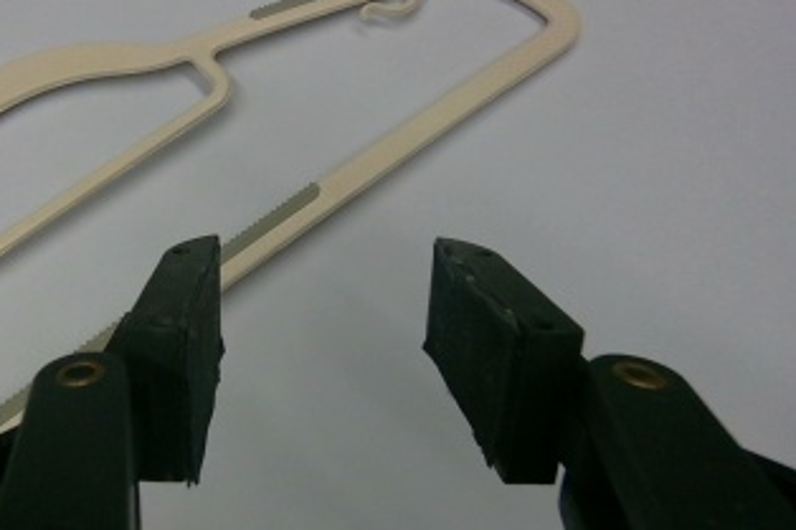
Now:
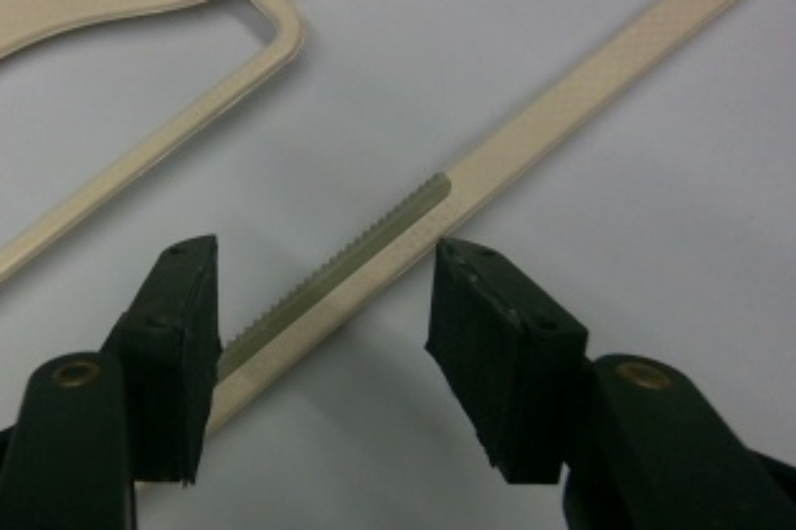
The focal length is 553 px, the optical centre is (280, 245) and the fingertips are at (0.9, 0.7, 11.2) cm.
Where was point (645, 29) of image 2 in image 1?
[461, 94]
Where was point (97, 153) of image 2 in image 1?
[86, 165]
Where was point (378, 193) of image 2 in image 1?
[274, 195]
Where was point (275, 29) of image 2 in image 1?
[211, 86]
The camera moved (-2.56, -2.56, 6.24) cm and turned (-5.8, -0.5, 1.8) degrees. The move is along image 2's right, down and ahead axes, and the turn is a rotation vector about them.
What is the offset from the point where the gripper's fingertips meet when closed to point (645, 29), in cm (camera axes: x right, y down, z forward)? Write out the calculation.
Match in image 1: (461, 94)
Lens distortion: small
Corrected for the turn = (461, 94) rotated by (5.8, 0.5, -1.8) degrees = (467, 25)
Shift in x = 467 - 645 = -178 px
Pixels from centre = 467 - 280 = 187 px
Depth = (focal length * move right - pixels from centre * move ahead) / shift = (553 * (-2.56) - 187 * 6.24) / (-178) = (-1415.68 - 1166.88) / (-178) = -2582.56 / (-178) = 14.5 cm
Right of the camera = (x - centre x) * depth / focal length = (645 - 280) * 14.5 / 553 = 9.6 cm
Down from the camera = (y - centre y) * depth / focal length = (29 - 245) * 14.5 / 553 = -5.7 cm
Offset = (right, down, depth) - fingertips = (9.6, -5.7, 14.5) - (0.9, 0.7, 11.2) = (8.7, -6.4, 3.3) cm
Between the fingers? no
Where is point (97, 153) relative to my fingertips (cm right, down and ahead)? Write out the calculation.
Match in image 1: (86, 165)
Lens distortion: small
Corrected for the turn = (86, 165) rotated by (5.8, 0.5, -1.8) degrees = (84, 113)
Shift in y = 113 - 153 = -40 px
Pixels from centre = 113 - 245 = -132 px
Depth = (focal length * move down - pixels from centre * move ahead) / shift = (553 * (-2.56) - (-132) * 6.24) / (-40) = (-1415.68 - (-823.68)) / (-40) = -592 / (-40) = 14.8 cm
Right of the camera = (x - centre x) * depth / focal length = (97 - 280) * 14.8 / 553 = -4.9 cm
Down from the camera = (y - centre y) * depth / focal length = (153 - 245) * 14.8 / 553 = -2.5 cm
Offset = (right, down, depth) - fingertips = (-4.9, -2.5, 14.8) - (0.9, 0.7, 11.2) = (-5.8, -3.2, 3.6) cm
Between the fingers? no
